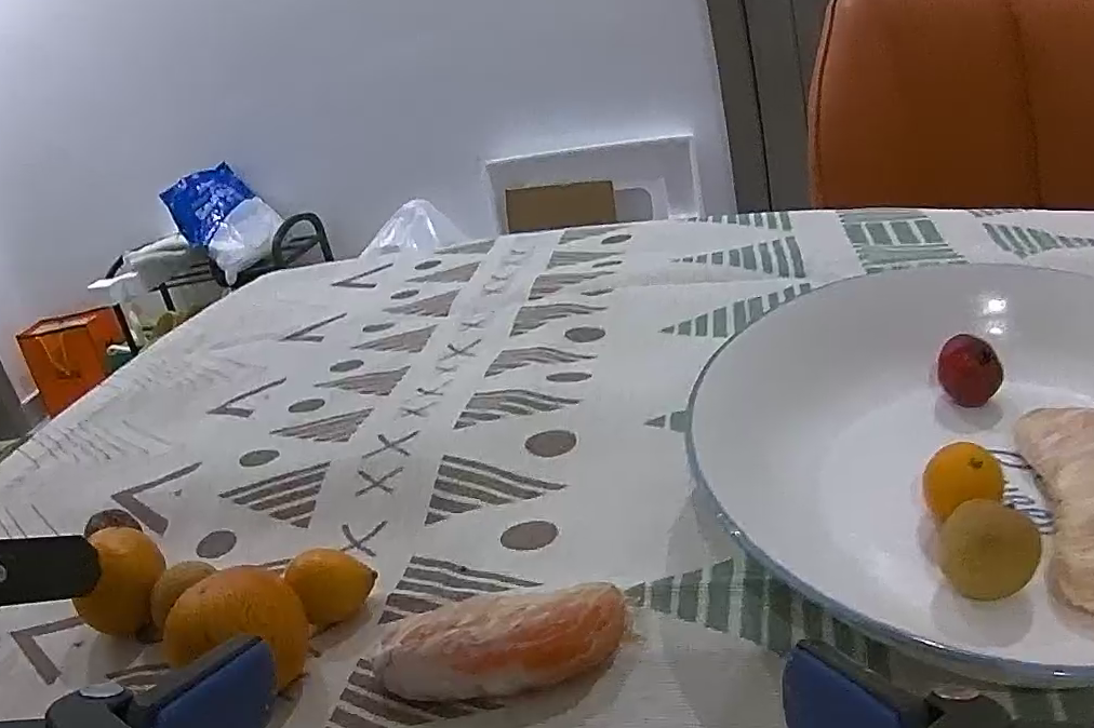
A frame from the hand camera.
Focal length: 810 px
Actual length of the peeled pomelo segment at <506, 642>, please.
(1) 0.069 meters
(2) 0.007 meters
(3) 0.015 meters
(4) 0.032 meters
(1)
Can you estimate how wide the peeled pomelo segment at <506, 642> actually is?
(1) 0.040 meters
(2) 0.027 meters
(3) 0.059 meters
(2)
Say how far the peeled pomelo segment at <506, 642> is from the red fruit at <971, 372>.
(1) 0.114 meters
(2) 0.182 meters
(2)
Give the 3D distance separating the white plate at <742, 429> and the yellow fruit at <987, 550>.
(1) 0.043 meters
(2) 0.084 meters
(2)
quick check: the peeled pomelo segment at <506, 642> or the red fruit at <971, 372> closer to cam?
(1) the peeled pomelo segment
(2) the red fruit
(1)
